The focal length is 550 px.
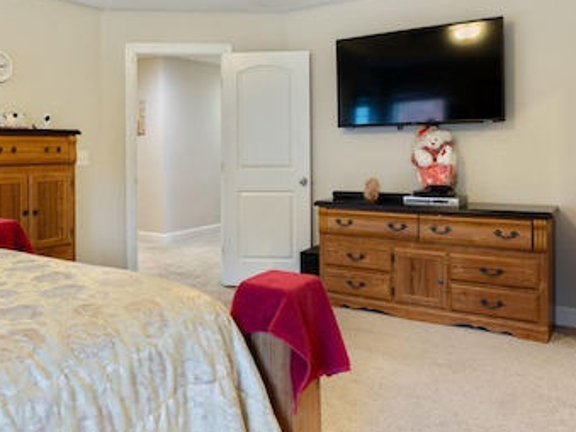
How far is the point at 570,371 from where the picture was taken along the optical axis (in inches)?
127

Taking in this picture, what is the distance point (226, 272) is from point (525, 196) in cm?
243

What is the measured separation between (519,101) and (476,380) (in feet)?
6.85

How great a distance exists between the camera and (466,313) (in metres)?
3.87

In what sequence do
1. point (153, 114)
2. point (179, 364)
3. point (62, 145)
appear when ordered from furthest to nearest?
point (153, 114) → point (62, 145) → point (179, 364)

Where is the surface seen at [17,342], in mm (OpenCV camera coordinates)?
(-524, 246, 1019)

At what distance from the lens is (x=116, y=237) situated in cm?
476

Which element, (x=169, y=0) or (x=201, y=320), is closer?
(x=201, y=320)

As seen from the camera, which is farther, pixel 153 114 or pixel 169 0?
pixel 153 114

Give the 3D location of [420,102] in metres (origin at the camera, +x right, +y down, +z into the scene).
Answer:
(0.97, -0.86, 4.29)

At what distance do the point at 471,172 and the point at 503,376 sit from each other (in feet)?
5.60

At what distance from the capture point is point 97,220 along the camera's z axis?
4625mm

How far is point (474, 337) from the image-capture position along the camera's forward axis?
3.72 meters

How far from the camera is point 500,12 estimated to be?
4.13 metres

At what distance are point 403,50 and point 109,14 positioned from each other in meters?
2.49

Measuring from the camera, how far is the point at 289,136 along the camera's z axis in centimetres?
482

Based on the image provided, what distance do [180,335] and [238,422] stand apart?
24 centimetres

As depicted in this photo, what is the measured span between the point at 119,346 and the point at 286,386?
475mm

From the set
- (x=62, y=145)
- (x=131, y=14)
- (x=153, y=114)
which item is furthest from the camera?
(x=153, y=114)

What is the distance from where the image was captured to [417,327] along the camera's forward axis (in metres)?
3.89

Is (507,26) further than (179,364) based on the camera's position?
Yes

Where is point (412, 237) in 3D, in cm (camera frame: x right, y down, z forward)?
(83, 14, 398)

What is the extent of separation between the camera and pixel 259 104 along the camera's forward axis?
15.7 feet
